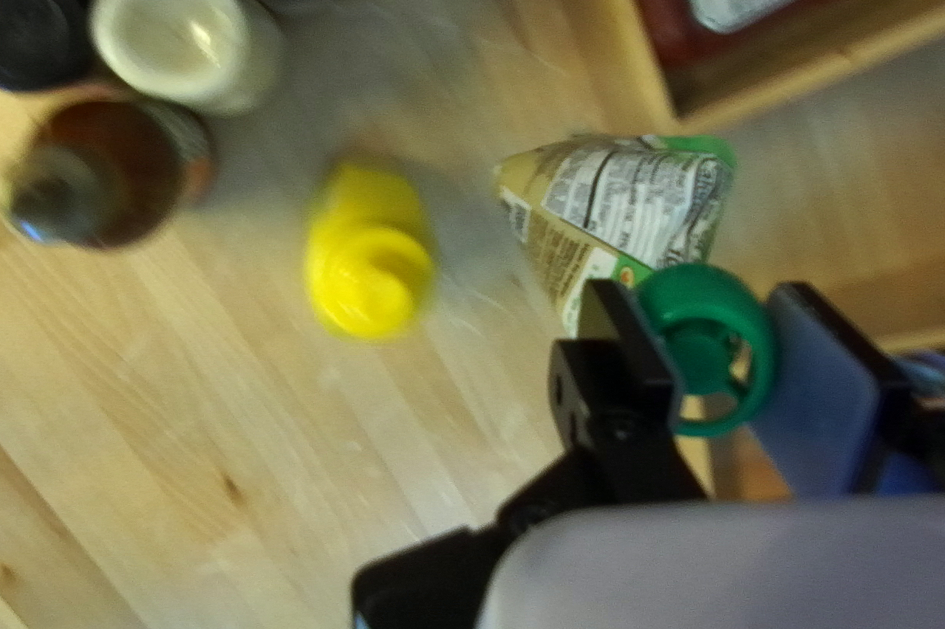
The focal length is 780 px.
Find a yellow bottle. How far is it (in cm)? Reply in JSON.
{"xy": [370, 268], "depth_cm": 25.3}
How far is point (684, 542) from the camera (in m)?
0.088
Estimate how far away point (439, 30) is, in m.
0.370
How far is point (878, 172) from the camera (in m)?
0.412
